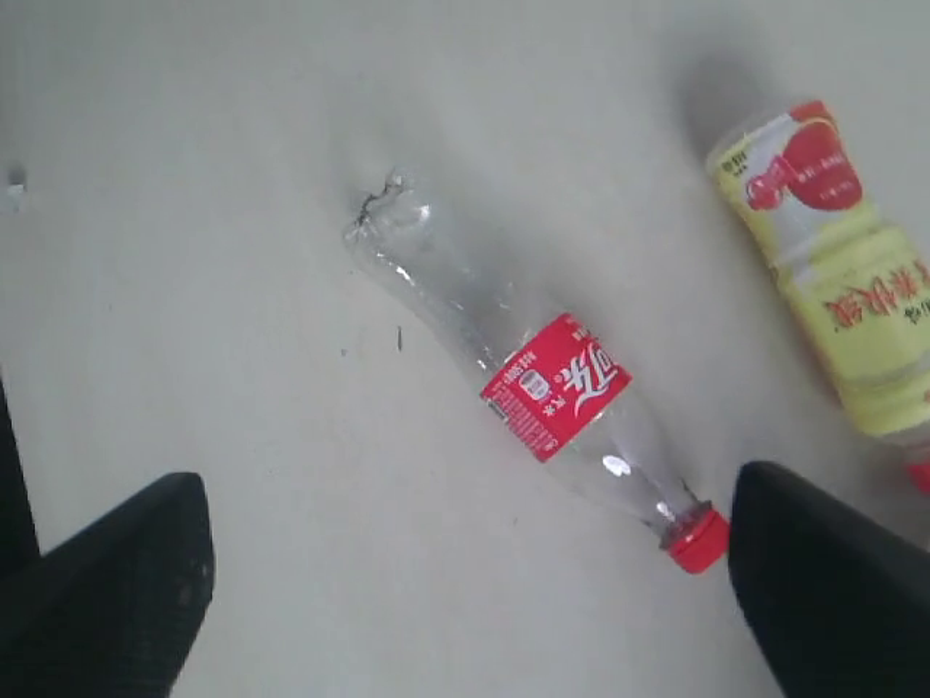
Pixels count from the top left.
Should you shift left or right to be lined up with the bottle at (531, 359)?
right
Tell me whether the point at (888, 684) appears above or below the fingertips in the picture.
below
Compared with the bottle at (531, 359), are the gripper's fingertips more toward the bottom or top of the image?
bottom
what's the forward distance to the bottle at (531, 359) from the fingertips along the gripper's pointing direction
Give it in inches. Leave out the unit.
8.1
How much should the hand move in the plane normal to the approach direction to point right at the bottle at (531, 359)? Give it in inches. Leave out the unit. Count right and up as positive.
[1.3, -2.4]
